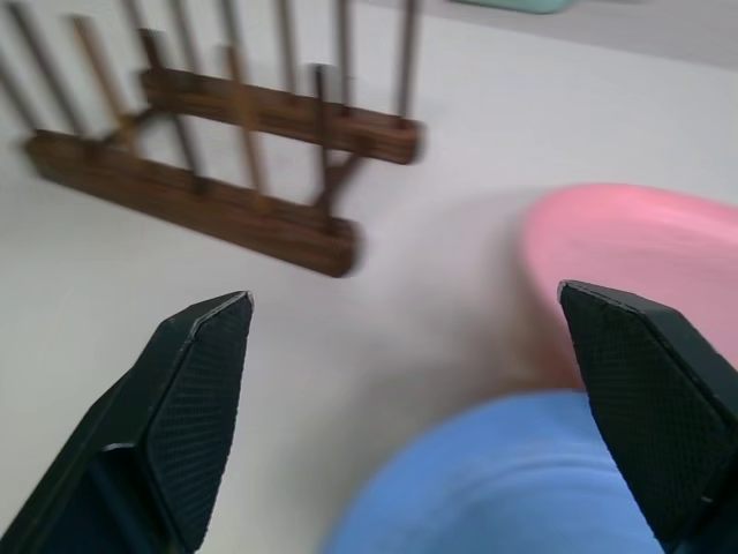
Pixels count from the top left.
Q1. Please report the distance between the lens and pixel column 209, row 387.
A1. 0.077 m.

Q2. Does the gap between the lens and pixel column 223, row 207 exceed 0.1 m? Yes or no?
A2. Yes.

Q3. How far off is pixel column 703, row 246 from whoever took this picture?
A3. 0.232 m.

Q4. Using depth, how far is pixel column 226, row 332 from pixel column 629, row 313?
A4. 0.072 m.

Q5. Give me the range from the camera to pixel column 690, row 427.
A5. 0.064 m.

Q6. Is the separation between pixel column 364, row 347 and the camera under 0.3 m? Yes or no?
A6. Yes.

Q7. Pixel column 226, row 332 — depth?
A7. 0.086 m.

Q8. Give me the depth of pixel column 629, row 313.
A8. 0.078 m.

